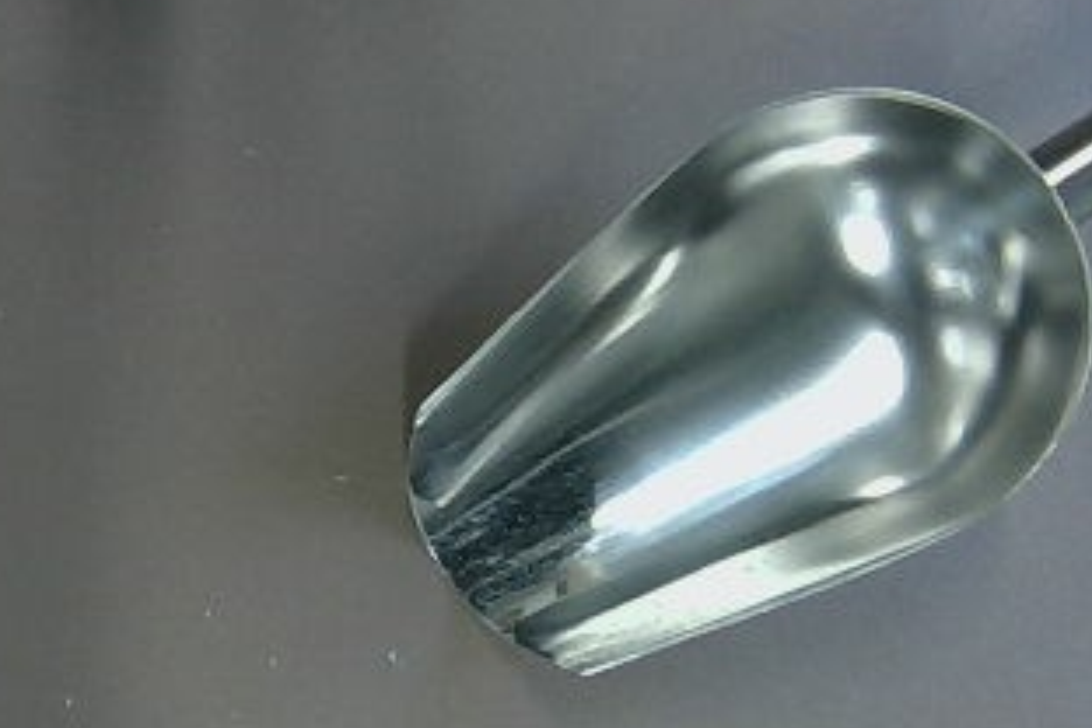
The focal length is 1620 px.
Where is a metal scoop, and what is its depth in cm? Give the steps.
Location: (764, 386)
Opposite edges: (833, 96), (1073, 402)
Apparent span = sqrt((1073 - 833)**2 + (402 - 96)**2) = 389 px
Physical span ~ 8.0 cm
Depth = focal length * physical span / apparent span = 1620 * 8.0 / 389 = 33.3 cm
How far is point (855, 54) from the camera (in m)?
0.37
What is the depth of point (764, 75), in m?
0.37
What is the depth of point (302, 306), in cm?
37.0
